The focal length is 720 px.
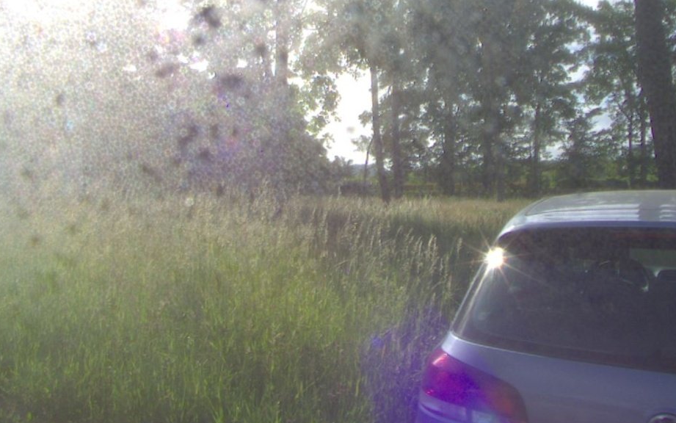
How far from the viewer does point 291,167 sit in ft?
70.5

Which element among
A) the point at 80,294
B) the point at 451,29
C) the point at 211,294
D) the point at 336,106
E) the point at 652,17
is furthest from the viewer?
the point at 336,106

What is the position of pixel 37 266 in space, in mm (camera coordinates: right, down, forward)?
(-2358, 415, 5520)

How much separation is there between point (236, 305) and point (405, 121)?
47688 mm

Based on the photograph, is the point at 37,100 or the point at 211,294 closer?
the point at 211,294

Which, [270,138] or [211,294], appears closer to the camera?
[211,294]

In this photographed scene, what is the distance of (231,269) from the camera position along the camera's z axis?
5.34 m

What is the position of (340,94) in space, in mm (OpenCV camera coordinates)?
(57, -3481, 22240)

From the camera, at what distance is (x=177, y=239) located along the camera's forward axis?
5.85 metres

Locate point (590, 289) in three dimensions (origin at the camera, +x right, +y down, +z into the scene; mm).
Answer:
(869, 258, 2569)

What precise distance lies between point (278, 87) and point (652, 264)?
761 inches

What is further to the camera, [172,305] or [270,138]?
[270,138]

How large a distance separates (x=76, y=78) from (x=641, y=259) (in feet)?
94.1

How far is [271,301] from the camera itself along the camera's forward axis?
14.6 feet

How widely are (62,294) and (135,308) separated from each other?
0.98 meters

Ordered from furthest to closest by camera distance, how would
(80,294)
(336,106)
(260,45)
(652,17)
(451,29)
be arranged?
(336,106)
(260,45)
(652,17)
(451,29)
(80,294)

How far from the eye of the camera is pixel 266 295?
4827mm

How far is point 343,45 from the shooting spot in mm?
19895

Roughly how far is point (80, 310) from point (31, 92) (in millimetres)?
21873

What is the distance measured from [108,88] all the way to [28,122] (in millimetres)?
5358

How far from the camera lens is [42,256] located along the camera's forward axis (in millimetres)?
5434

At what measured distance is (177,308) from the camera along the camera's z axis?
5139 mm

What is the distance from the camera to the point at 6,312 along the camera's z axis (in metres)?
5.26
